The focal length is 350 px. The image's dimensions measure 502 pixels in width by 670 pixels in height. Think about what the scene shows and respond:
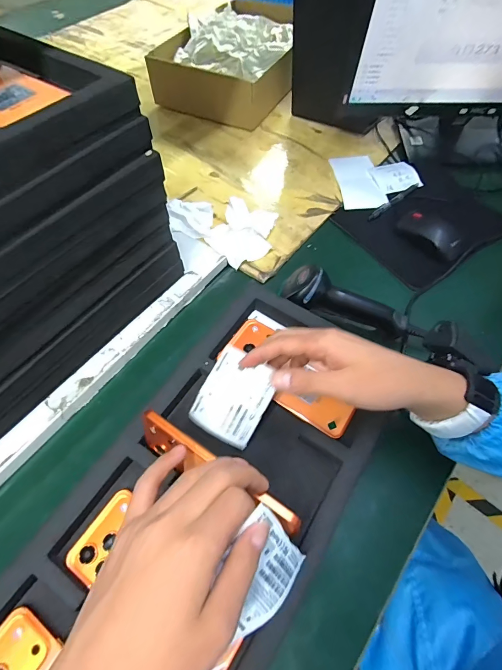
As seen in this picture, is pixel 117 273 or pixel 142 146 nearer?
pixel 142 146

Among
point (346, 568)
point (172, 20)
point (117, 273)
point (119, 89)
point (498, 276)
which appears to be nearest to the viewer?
point (119, 89)

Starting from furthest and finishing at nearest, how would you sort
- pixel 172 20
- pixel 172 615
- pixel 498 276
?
1. pixel 172 20
2. pixel 498 276
3. pixel 172 615

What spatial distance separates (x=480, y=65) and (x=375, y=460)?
2.250 ft

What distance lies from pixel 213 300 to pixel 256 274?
7.9 centimetres

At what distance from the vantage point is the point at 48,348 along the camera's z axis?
389 millimetres

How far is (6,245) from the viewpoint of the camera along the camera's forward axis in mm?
292

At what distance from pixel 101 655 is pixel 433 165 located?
0.795m

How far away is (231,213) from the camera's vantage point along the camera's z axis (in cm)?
57.4

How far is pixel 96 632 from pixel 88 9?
2004 millimetres

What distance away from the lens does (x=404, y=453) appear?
37.3cm

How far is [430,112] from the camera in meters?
0.739

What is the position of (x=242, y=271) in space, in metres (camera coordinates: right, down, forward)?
(-0.014, -0.098, 0.540)

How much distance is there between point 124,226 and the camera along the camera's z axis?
0.377m

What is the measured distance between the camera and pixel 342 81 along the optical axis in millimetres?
605

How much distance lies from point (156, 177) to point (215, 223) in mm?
226

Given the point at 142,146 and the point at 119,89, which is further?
the point at 142,146

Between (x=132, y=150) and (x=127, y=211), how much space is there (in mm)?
59

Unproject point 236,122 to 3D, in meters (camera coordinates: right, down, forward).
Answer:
(-0.030, -0.442, 0.730)

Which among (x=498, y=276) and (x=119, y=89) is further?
(x=498, y=276)

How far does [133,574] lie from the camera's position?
7.80 inches

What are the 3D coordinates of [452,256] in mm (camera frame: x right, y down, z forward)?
(311, -121, 541)

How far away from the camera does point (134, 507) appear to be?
240 mm
